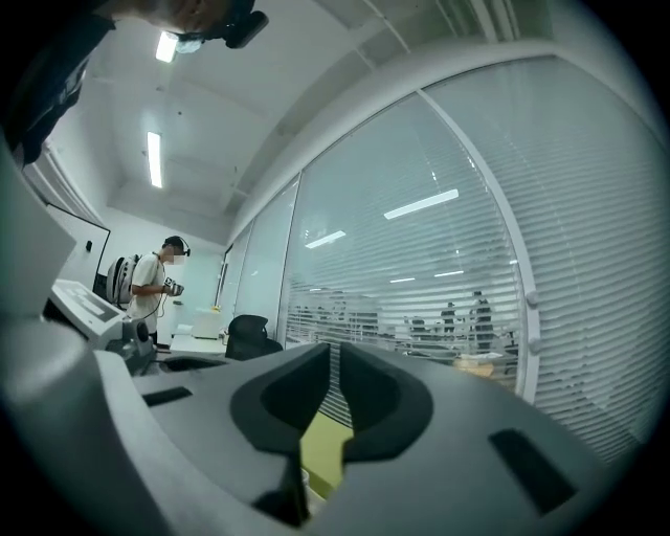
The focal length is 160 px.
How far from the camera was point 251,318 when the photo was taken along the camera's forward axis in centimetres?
88.3

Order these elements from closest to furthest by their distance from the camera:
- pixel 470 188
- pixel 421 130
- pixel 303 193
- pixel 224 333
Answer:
pixel 470 188, pixel 421 130, pixel 303 193, pixel 224 333

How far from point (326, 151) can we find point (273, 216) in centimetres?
74.9

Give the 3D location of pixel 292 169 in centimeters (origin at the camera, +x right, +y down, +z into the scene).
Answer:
(-44.8, -98.7, 141.9)

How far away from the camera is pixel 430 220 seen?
46.0cm

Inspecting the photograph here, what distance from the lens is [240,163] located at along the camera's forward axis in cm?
213.7

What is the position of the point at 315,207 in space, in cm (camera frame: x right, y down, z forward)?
(-13.2, -36.4, 93.6)

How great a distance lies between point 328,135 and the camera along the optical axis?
1.103 meters

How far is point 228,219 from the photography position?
3.333 meters

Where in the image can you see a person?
[161,280]

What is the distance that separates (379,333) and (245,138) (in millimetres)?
2853

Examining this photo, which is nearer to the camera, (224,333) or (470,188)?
(470,188)

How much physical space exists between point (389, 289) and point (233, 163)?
3.096 meters

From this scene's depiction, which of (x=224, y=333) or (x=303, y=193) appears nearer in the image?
(x=303, y=193)

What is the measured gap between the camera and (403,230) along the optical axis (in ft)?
1.705

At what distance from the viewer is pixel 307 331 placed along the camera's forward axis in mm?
729

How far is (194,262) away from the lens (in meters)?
2.627

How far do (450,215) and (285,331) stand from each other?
3.091 ft
